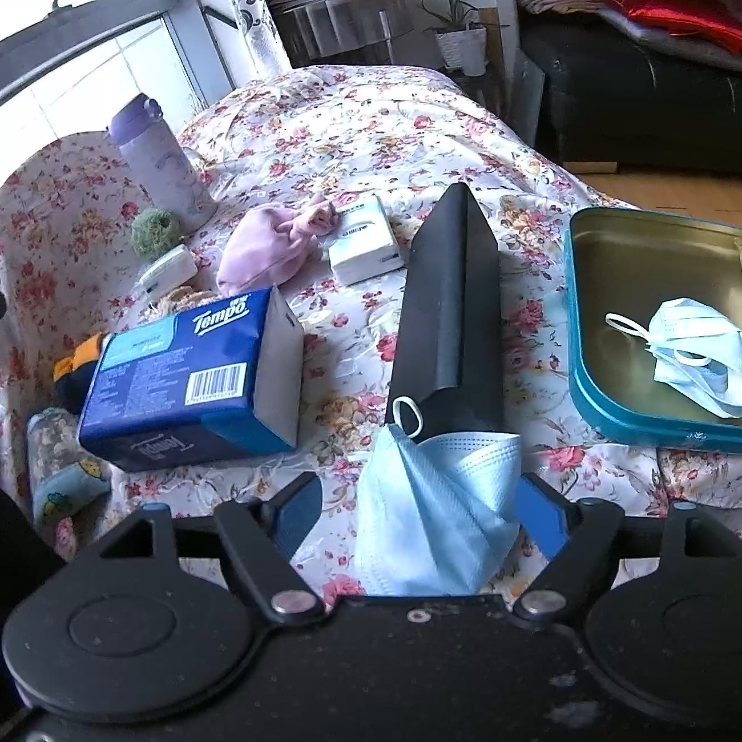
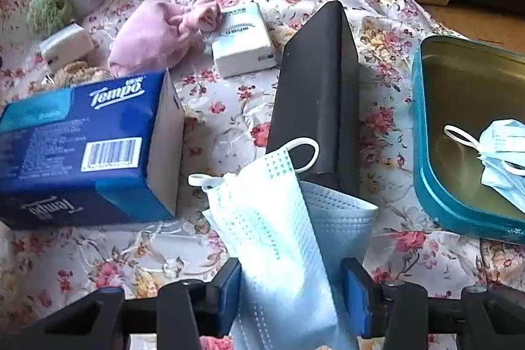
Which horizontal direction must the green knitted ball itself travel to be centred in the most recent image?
right

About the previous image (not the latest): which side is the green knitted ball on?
left

